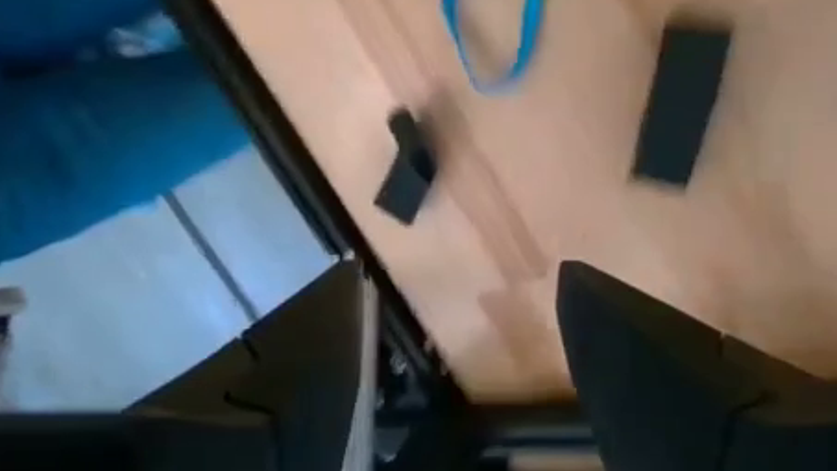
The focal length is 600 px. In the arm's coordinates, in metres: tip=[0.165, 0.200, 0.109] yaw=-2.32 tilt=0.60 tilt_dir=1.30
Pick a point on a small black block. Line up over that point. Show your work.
Small black block: pixel (679, 104)
Spot straight below the gripper: (640, 57)
Offset right in the picture ≈ 0.016 m
Offset up in the picture ≈ -0.011 m
Picture right, in the arm's axes = (cos(yaw), sin(yaw)) = (cos(-2.32), sin(-2.32)) = (-0.681, -0.732)
Picture up, in the arm's axes = (-sin(yaw), cos(yaw)) = (0.732, -0.681)
Move = offset right × picture right + offset up × picture up = 0.016 × (-0.681, -0.732) + (-0.011) × (0.732, -0.681) = (-0.019, -0.004) m
Goal = tip + move = (0.165, 0.200) + (-0.019, -0.004) = (0.146, 0.196) m
Length of the move = √((-0.019)² + (-0.004)²) = 0.019 m
Lined up before the move (within 0.02 m)? 0.019 < 0.02, so yes
